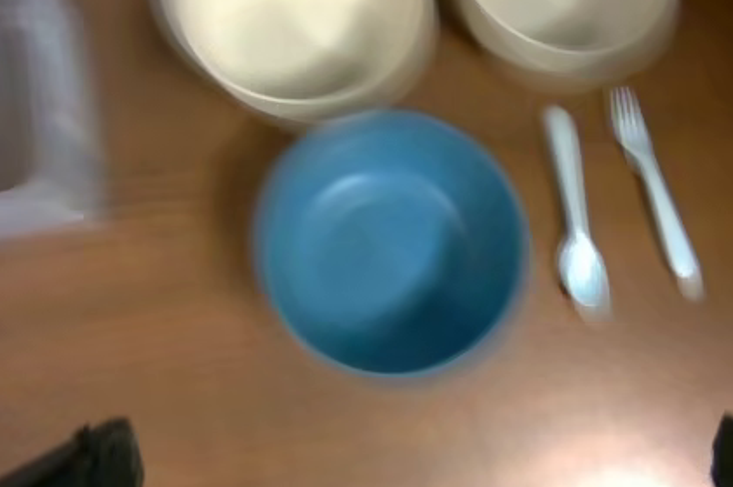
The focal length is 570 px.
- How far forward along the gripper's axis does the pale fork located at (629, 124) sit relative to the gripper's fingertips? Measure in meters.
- 0.396 meters.
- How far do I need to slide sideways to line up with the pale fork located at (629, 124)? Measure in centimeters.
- 17.7 centimeters to the right.
